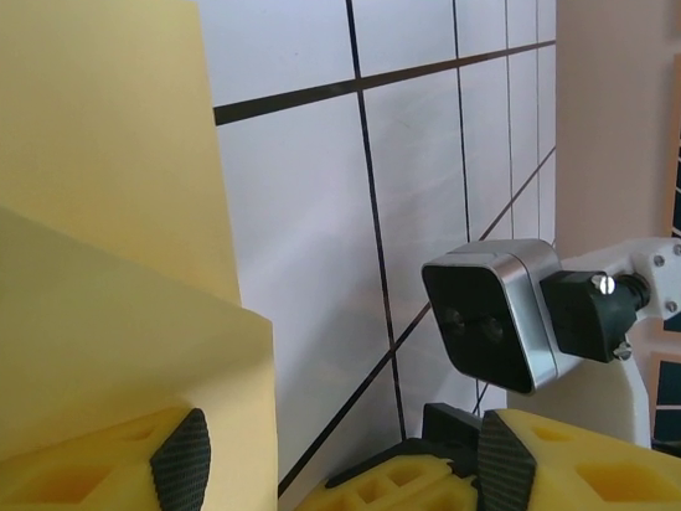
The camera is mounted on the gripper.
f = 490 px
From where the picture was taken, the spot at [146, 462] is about 2.7 inches away.
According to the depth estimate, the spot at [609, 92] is 20.2 inches from the camera.
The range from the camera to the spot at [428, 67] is 8.1 inches.
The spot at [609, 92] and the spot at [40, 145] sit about 22.5 inches from each other.
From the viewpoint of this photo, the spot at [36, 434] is 2.9 inches away.
